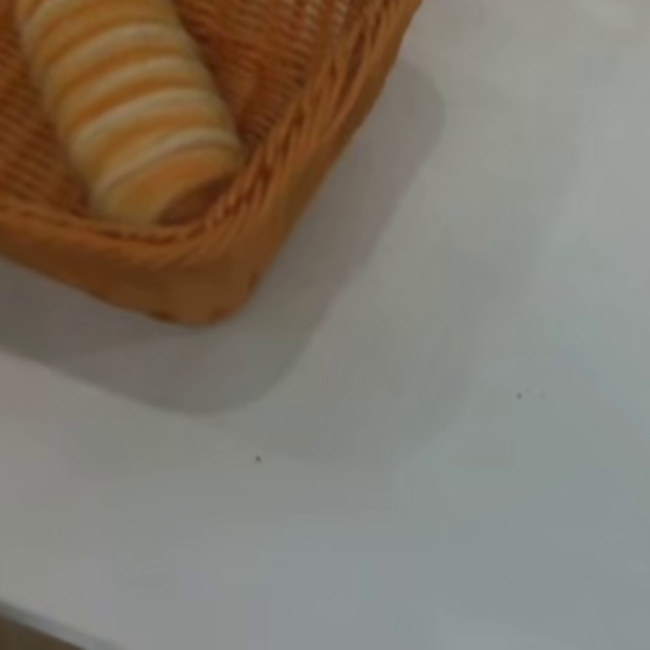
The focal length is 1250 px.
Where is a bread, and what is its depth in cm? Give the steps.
Position in the image: (126, 85)
Edges: (46, 112), (195, 42)
Span in pixels = sqrt((195 - 46)^2 + (112 - 42)^2) = 165 px
Real span: about 6.4 cm
Depth = focal length * real span / span in pixels = 1250 * 6.4 / 165 = 48.5 cm
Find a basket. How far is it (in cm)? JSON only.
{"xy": [312, 126], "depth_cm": 42.6}
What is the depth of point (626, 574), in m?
0.454
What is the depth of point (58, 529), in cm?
45.1
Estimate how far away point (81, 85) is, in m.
0.478
